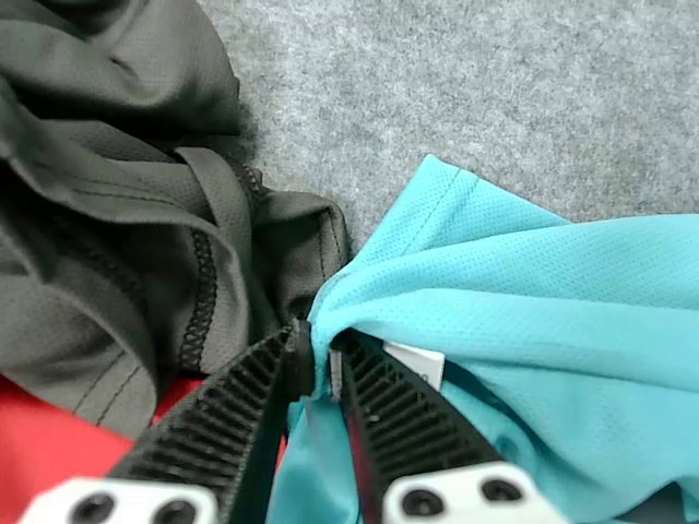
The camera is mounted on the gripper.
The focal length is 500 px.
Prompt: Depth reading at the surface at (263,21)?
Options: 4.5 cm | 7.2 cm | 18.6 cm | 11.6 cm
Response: 18.6 cm

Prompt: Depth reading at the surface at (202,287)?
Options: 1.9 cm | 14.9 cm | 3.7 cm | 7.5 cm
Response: 14.9 cm

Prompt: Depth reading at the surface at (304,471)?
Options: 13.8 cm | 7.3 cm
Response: 13.8 cm

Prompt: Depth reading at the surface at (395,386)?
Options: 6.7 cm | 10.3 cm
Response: 10.3 cm

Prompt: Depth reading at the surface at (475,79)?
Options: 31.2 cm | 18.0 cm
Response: 18.0 cm

